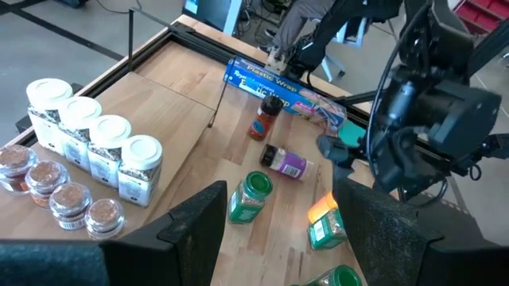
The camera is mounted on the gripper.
**Question:** Where would the white-labelled jar at (80, 110) land, bottom or top, once the image is given a quarter-turn clockwise?
1: top 2: bottom
**Answer:** 1

**Question:** Ranking the objects by how close they appear to the image's bottom edge, closest first, does the green-lidded jar at (253, 190) rank above the white-topped jar at (48, 91)?
1: no 2: yes
**Answer:** 2

**Question:** Is the x-value of the white-topped jar at (48, 91) larger than that of the green-lidded jar at (253, 190) in the image?
1: yes 2: no
**Answer:** 2

**Question:** Would a robot that believes the white-topped jar at (48, 91) is further right than the green-lidded jar at (253, 190) in this view be mistaken?
1: yes 2: no
**Answer:** 1

**Question:** With pixel x increasing to the right, is the image centre's x minus the white-labelled jar at (80, 110)'s x-coordinate negative or positive?
1: positive 2: negative
**Answer:** 1

